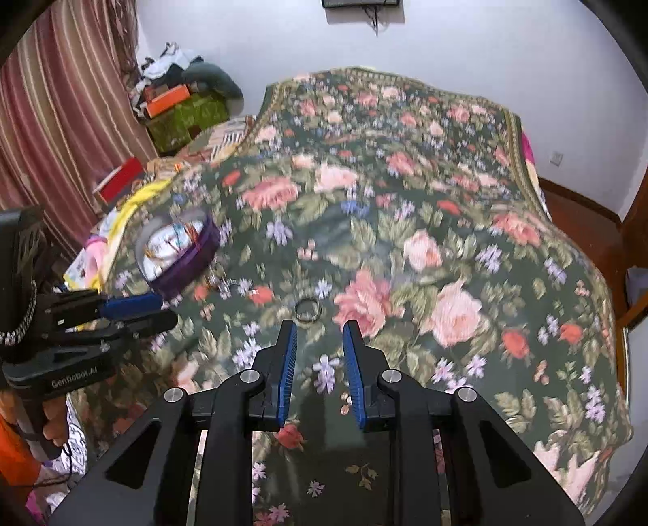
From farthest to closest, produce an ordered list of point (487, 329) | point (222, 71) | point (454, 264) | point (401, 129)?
point (222, 71)
point (401, 129)
point (454, 264)
point (487, 329)

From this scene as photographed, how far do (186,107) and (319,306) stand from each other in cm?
160.4

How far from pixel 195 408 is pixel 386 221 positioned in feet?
0.65

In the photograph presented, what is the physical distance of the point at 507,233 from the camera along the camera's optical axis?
169mm

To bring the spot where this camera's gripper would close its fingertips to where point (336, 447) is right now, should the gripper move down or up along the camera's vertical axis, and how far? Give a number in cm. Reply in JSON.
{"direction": "down", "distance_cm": 6.5}

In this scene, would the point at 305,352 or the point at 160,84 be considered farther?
the point at 160,84

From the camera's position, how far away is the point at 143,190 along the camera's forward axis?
45.4cm

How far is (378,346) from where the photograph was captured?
0.516ft

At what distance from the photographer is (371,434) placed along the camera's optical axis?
110 millimetres

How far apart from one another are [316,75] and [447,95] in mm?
384

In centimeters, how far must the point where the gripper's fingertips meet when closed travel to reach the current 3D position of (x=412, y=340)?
6.4

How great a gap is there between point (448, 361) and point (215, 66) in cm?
179.7

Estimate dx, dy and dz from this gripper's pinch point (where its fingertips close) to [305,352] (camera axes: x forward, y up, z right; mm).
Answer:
(49, -26, -9)

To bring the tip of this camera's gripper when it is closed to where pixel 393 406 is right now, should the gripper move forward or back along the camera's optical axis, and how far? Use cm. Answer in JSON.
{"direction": "back", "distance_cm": 6.5}

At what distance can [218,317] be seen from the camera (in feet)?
0.67

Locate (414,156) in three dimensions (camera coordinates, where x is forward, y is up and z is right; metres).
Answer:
(0.364, 0.185, 0.164)

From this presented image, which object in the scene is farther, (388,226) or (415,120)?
(415,120)

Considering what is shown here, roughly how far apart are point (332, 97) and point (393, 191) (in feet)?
1.63

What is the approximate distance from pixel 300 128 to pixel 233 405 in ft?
1.94

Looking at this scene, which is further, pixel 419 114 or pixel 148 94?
pixel 148 94

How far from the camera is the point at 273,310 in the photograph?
204mm

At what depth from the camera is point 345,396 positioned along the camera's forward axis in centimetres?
14.1

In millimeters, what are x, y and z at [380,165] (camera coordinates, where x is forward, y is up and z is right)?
(308, 137, 87)

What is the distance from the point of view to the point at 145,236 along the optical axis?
245 millimetres

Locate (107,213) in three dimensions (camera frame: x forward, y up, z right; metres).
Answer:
(0.899, 0.270, -1.028)

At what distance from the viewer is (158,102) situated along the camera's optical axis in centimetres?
102.9

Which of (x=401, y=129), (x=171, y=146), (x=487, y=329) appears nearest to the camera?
(x=487, y=329)
